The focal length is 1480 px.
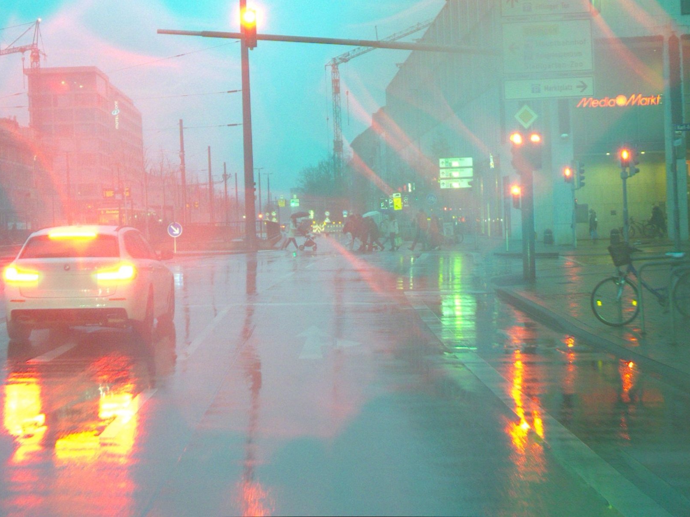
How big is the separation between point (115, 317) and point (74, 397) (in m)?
1.11

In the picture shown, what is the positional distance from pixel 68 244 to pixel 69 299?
2.23 feet

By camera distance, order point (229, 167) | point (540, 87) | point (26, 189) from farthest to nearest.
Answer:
point (229, 167) → point (540, 87) → point (26, 189)

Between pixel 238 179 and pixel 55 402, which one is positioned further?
pixel 238 179

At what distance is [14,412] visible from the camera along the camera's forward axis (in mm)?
18282

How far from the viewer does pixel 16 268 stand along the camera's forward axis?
18265 mm

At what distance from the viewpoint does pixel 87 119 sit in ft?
59.8

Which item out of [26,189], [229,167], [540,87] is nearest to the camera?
[26,189]

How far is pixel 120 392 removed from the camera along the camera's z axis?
18321mm

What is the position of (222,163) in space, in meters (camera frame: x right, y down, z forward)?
(-5.16, -4.00, 62.14)

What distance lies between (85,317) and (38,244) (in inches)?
44.0

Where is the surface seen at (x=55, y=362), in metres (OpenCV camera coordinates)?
(-3.59, 1.29, 18.30)

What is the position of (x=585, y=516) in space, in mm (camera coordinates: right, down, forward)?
(5364, 5728, 32980)

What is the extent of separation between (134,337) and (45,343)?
3.61 ft

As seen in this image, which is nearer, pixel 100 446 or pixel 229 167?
pixel 100 446

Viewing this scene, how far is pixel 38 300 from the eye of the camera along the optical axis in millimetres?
18339

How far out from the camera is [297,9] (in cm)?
3286

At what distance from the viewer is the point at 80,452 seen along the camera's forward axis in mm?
18241

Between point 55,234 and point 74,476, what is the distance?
3034mm

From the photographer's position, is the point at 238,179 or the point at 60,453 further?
the point at 238,179

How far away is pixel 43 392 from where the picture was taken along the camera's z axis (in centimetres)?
1828

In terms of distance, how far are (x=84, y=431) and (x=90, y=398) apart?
1.36 ft

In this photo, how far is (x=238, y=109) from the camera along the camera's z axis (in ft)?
203
